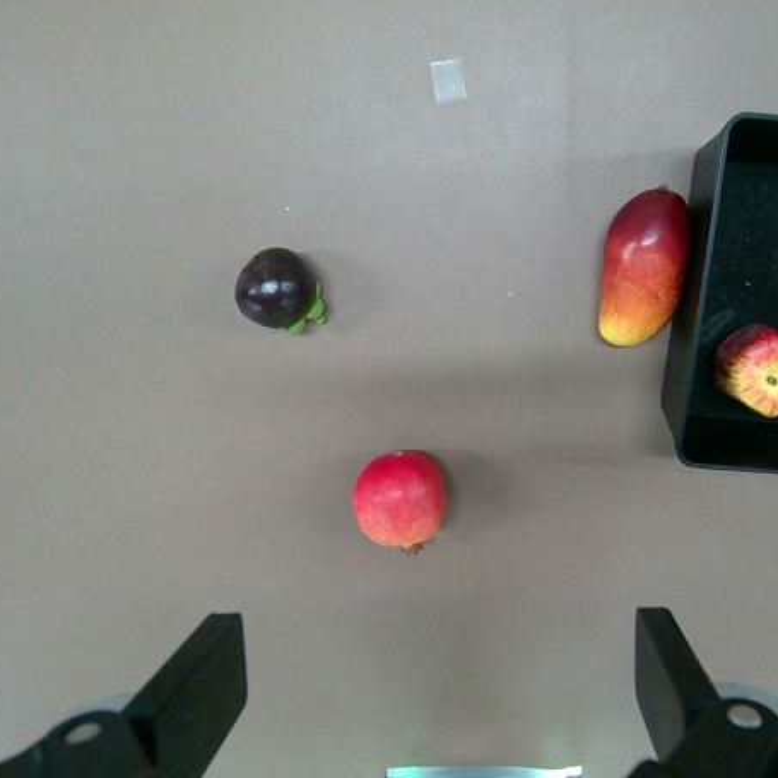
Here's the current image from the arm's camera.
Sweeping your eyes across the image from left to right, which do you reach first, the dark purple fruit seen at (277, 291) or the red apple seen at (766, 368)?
the dark purple fruit
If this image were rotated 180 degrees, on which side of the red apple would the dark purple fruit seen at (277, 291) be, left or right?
right
